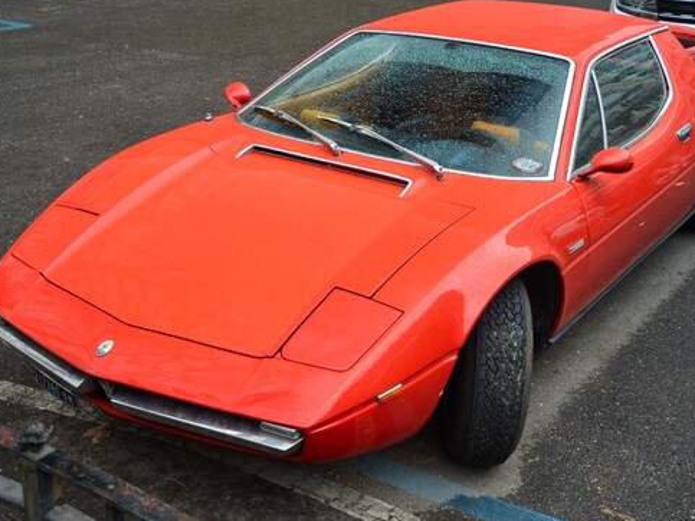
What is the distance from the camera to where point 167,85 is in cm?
907

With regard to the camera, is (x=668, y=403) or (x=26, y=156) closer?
(x=668, y=403)

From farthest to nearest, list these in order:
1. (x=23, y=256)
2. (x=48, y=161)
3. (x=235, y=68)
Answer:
(x=235, y=68)
(x=48, y=161)
(x=23, y=256)

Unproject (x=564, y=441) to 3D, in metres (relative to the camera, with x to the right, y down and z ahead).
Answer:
(0.87, 0.72, 4.03)

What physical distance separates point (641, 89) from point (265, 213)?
2.18 meters

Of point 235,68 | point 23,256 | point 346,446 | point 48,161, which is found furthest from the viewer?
point 235,68

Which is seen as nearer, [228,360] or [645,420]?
[228,360]

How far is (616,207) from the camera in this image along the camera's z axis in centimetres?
442

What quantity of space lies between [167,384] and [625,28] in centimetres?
323

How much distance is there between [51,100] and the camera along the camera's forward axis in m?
8.52

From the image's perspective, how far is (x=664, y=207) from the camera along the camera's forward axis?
194 inches

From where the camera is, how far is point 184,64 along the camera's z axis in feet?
32.4

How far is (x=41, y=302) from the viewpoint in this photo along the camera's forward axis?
3.64m

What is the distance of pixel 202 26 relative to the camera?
38.6ft

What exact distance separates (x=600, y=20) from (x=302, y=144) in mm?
1868

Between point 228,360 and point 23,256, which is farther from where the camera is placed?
point 23,256

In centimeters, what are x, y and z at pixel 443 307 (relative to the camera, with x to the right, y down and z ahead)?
(33, 16, 344)

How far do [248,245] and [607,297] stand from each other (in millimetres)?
2353

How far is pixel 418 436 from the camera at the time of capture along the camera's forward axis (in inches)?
158

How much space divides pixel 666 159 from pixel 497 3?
129 centimetres

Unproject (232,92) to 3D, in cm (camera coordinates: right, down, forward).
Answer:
(-58, -85, 507)

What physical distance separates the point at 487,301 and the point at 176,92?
589 centimetres

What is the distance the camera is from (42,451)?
2.10 meters
